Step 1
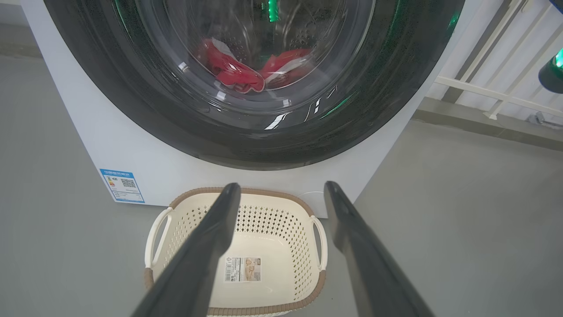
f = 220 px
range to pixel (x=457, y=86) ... 1.256 m
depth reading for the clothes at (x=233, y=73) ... 0.394 m
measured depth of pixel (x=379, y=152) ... 0.436 m
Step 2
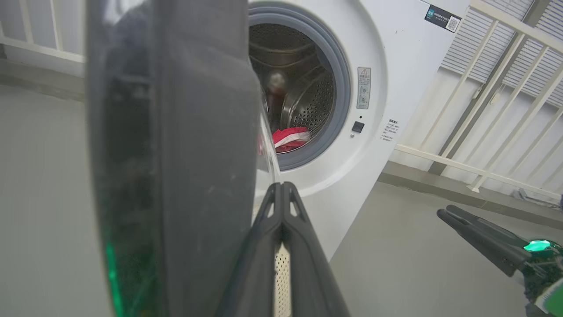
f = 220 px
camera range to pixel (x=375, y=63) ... 0.414 m
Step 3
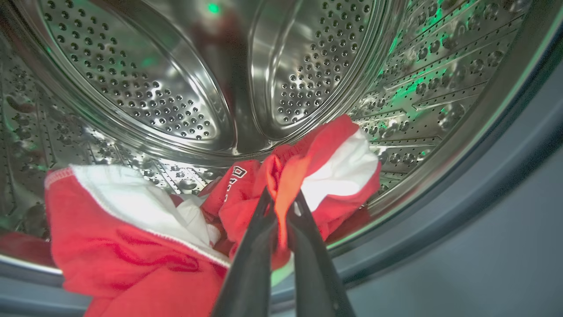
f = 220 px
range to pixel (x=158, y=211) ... 0.152 m
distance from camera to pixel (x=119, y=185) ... 0.158 m
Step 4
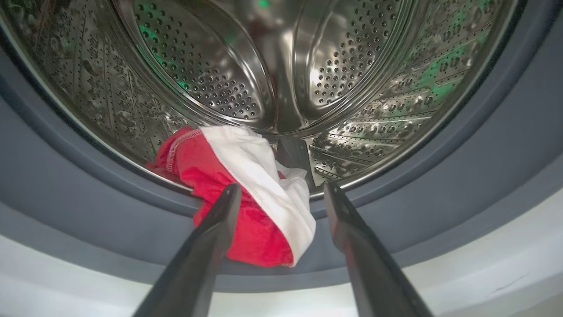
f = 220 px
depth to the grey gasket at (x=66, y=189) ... 0.138 m
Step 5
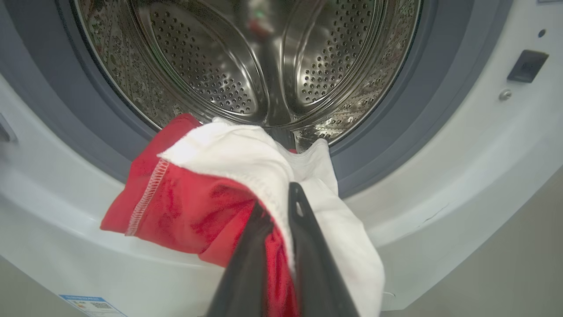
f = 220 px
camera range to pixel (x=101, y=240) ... 0.224 m
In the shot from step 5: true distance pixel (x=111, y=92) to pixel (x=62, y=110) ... 0.056 m
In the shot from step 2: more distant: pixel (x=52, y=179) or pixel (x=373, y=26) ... Pixel (x=52, y=179)
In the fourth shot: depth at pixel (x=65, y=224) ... 0.128 m
